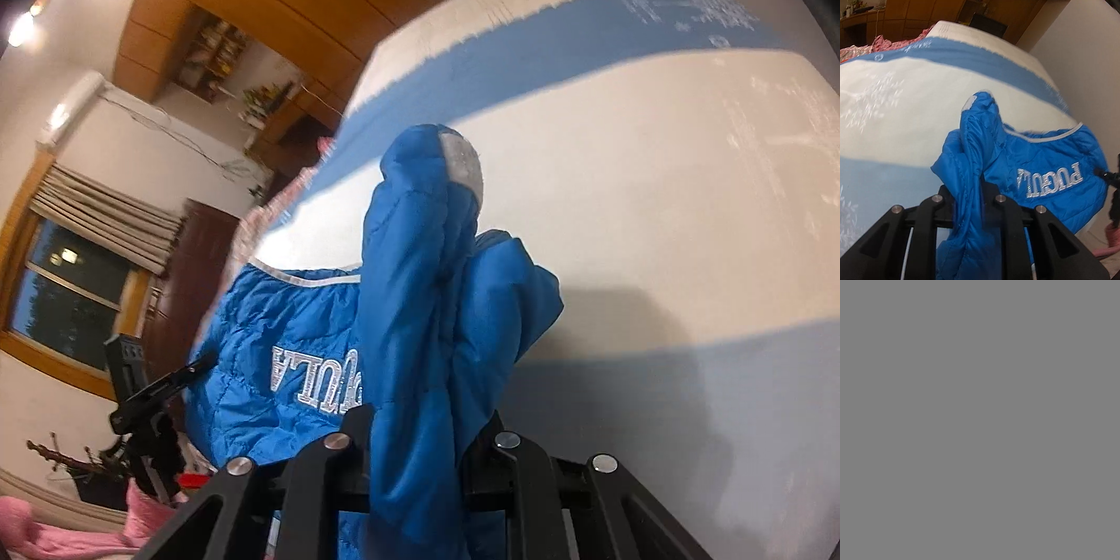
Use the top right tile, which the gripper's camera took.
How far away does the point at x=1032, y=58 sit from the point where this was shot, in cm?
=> Maybe 98.8 centimeters.
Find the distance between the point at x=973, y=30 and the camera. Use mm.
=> I'd estimate 752 millimeters.
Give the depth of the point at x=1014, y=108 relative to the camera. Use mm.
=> 423 millimeters from the camera.
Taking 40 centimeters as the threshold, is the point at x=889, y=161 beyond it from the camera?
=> No.
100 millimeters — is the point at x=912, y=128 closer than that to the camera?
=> No.
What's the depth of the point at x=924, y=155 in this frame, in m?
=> The point at x=924, y=155 sits about 0.233 meters away.
